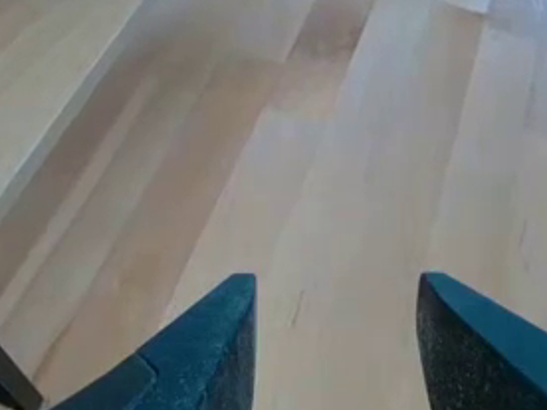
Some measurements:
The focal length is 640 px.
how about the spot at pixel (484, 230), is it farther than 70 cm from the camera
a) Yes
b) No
b
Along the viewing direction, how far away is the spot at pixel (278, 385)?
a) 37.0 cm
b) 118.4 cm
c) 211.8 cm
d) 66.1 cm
a
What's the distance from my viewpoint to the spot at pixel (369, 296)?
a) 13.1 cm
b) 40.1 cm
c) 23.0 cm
b
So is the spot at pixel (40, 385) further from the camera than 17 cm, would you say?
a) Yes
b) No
a
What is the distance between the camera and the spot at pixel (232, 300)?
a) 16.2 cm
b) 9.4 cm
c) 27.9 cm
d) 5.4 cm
b
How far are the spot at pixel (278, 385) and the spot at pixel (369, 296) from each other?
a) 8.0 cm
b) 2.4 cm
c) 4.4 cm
a
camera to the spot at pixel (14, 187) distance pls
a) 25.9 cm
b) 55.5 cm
a
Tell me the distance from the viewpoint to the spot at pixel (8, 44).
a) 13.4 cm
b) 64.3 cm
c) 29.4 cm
c
